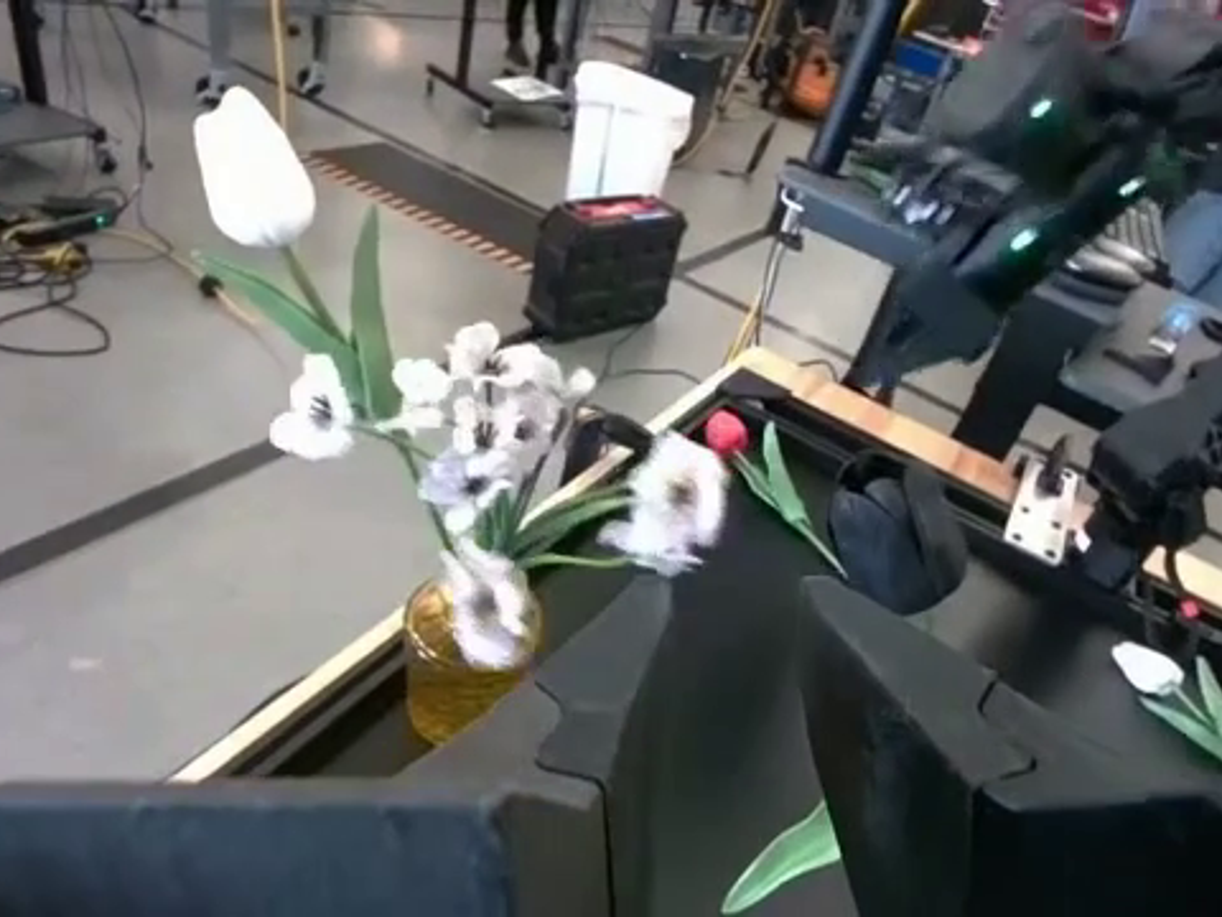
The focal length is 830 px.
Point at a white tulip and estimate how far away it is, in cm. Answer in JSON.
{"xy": [258, 182], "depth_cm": 27.0}
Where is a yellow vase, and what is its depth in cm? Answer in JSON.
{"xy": [456, 689], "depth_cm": 42.3}
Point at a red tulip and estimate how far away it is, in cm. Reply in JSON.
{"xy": [721, 421], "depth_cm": 75.4}
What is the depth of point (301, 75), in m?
4.061
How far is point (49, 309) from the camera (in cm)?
212.5
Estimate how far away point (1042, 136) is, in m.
0.424
